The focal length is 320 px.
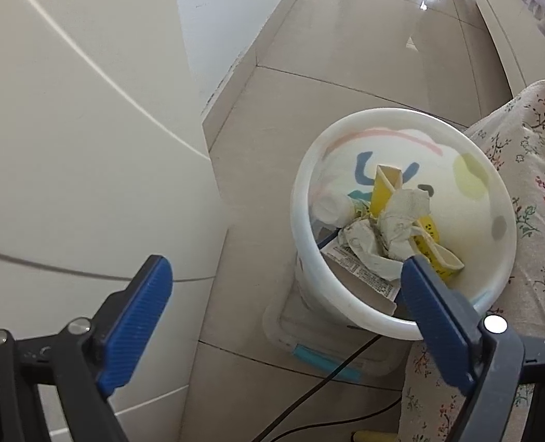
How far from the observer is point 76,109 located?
11.4 cm

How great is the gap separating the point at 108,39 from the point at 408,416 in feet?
1.27

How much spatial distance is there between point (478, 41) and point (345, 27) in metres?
0.52

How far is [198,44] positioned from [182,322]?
1.270ft

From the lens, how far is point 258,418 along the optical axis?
1.387ft

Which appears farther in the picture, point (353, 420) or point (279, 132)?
point (279, 132)

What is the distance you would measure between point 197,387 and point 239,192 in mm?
340

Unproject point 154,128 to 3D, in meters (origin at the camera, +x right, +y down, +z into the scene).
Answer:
(-0.078, -0.059, 0.194)

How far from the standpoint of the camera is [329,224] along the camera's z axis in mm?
305

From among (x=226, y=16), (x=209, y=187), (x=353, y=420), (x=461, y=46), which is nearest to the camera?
(x=209, y=187)

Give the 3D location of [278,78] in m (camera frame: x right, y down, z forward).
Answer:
(0.013, -0.326, 0.680)

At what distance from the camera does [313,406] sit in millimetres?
429

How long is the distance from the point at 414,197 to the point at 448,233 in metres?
0.08

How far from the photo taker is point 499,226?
0.22m

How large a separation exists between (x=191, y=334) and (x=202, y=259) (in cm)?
11.4

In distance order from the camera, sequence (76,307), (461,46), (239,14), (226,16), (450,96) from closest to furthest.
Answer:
(76,307)
(226,16)
(239,14)
(450,96)
(461,46)

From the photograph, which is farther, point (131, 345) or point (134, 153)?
point (134, 153)

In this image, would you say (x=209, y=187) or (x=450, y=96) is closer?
(x=209, y=187)

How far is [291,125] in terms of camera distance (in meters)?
0.63

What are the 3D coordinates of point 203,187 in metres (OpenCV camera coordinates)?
(-0.075, -0.036, 0.344)

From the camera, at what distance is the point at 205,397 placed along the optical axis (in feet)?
1.41

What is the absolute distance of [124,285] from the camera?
7.82 inches

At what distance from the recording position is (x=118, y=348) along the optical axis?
0.07 metres
